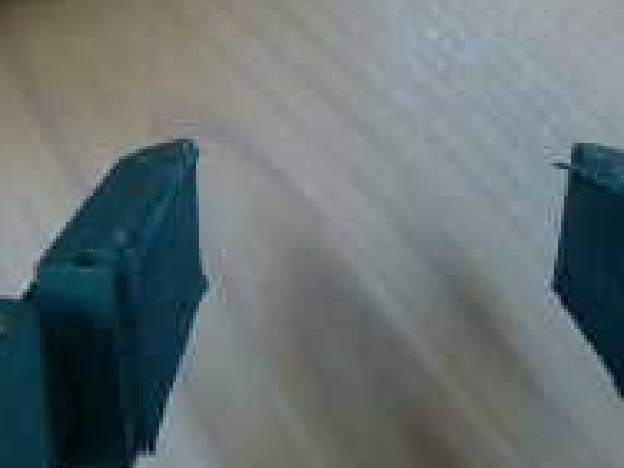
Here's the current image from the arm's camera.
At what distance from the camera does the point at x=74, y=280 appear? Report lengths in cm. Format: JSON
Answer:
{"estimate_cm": 6.7}
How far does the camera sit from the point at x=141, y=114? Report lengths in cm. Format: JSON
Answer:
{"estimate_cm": 13.0}
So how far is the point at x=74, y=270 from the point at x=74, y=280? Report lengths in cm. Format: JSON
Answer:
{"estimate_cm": 0.1}
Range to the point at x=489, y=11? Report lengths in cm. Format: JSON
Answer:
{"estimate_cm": 13.1}
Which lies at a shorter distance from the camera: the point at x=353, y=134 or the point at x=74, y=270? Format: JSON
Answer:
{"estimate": "point at x=74, y=270"}
